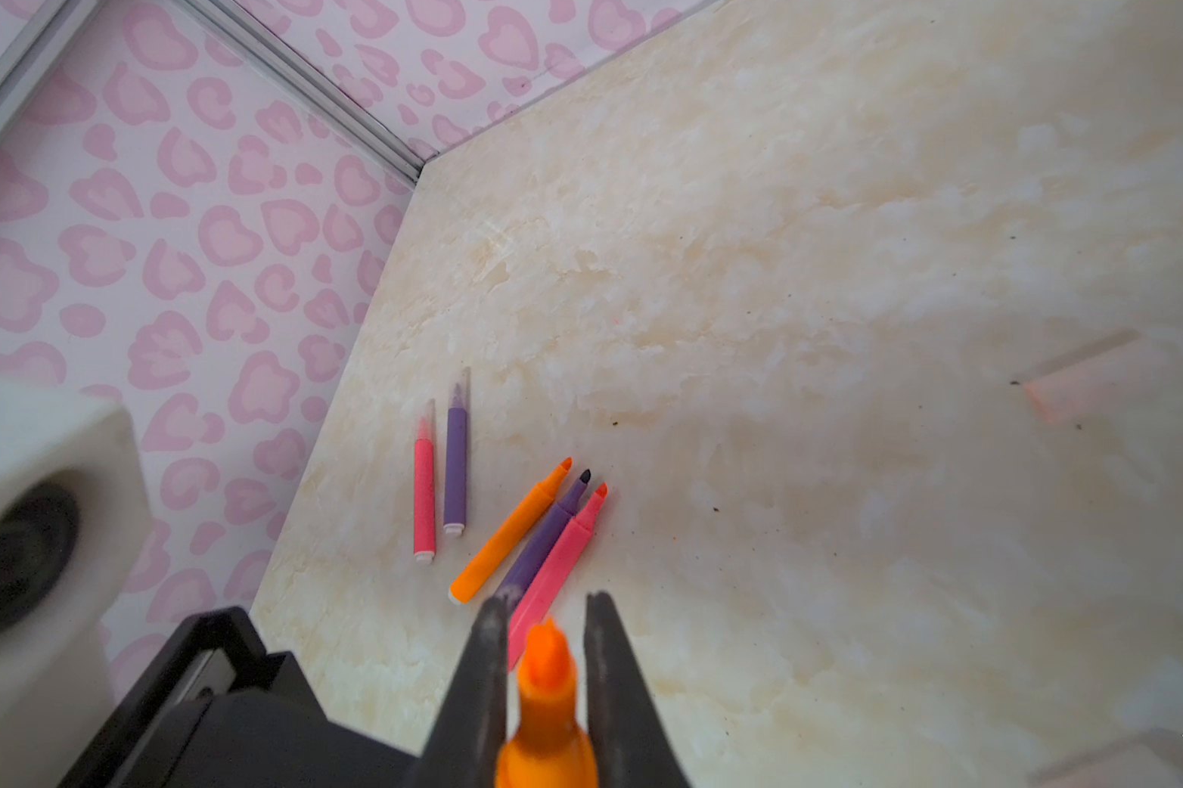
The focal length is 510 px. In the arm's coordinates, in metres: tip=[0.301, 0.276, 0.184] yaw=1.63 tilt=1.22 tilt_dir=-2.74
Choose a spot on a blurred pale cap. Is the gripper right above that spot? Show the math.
Blurred pale cap: at (1078, 376)
Where the gripper would land: (838, 676)
Error right in the image ≈ 0.111 m
Error up in the image ≈ 0.084 m
Image right, in the arm's axes = (cos(yaw), sin(yaw)) = (cos(1.63), sin(1.63)) = (-0.059, 0.998)
Image up, in the arm's axes = (-sin(yaw), cos(yaw)) = (-0.998, -0.059)
Move = error right · image right + error up · image up = 0.111 · (-0.059, 0.998) + 0.084 · (-0.998, -0.059) = (-0.090, 0.106) m
Goal = tip + move = (0.301, 0.276) + (-0.090, 0.106) = (0.211, 0.382) m
Distance to move = √((-0.090)² + 0.106²) = 0.139 m
Lined up (within 0.02 m)? 0.139 ≥ 0.02, so no
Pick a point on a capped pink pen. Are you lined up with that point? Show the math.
Capped pink pen: at (423, 501)
Where the gripper would land: (838, 676)
Error right in the image ≈ -0.269 m
Error up in the image ≈ 0.123 m
Image right, in the arm's axes = (cos(yaw), sin(yaw)) = (cos(1.63), sin(1.63)) = (-0.059, 0.998)
Image up, in the arm's axes = (-sin(yaw), cos(yaw)) = (-0.998, -0.059)
Move = error right · image right + error up · image up = -0.269 · (-0.059, 0.998) + 0.123 · (-0.998, -0.059) = (-0.107, -0.276) m
Goal = tip + move = (0.301, 0.276) + (-0.107, -0.276) = (0.194, 0.000) m
Distance to move = √((-0.107)² + (-0.276)²) = 0.296 m
Lined up (within 0.02 m)? 0.296 ≥ 0.02, so no
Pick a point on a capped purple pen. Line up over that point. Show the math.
Capped purple pen: at (456, 469)
Where the gripper would land: (838, 676)
Error right in the image ≈ -0.233 m
Error up in the image ≈ 0.139 m
Image right, in the arm's axes = (cos(yaw), sin(yaw)) = (cos(1.63), sin(1.63)) = (-0.059, 0.998)
Image up, in the arm's axes = (-sin(yaw), cos(yaw)) = (-0.998, -0.059)
Move = error right · image right + error up · image up = -0.233 · (-0.059, 0.998) + 0.139 · (-0.998, -0.059) = (-0.125, -0.241) m
Goal = tip + move = (0.301, 0.276) + (-0.125, -0.241) = (0.176, 0.035) m
Distance to move = √((-0.125)² + (-0.241)²) = 0.271 m
Lined up before the move (within 0.02 m)? 0.271 ≥ 0.02, so no
